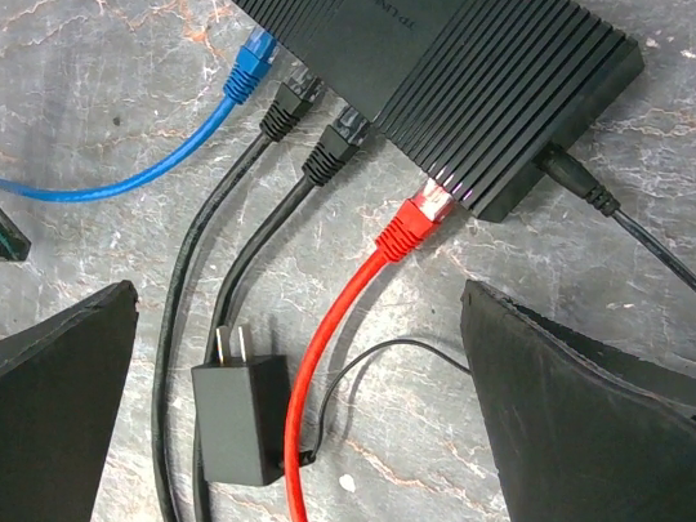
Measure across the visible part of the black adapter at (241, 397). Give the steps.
Real size ≈ 6.4 cm
Endpoints: (241, 326), (241, 483)
Apparent size = 483 - 326 = 157 px
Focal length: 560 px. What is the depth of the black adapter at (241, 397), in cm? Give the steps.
Depth = focal length * real size / apparent size = 560 * 6.4 / 157 = 22.8 cm
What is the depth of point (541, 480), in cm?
9.9
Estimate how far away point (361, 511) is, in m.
0.224
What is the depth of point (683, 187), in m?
0.166
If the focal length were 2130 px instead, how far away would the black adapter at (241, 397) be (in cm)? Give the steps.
Depth = focal length * real size / apparent size = 2130 * 6.4 / 157 = 86.8 cm
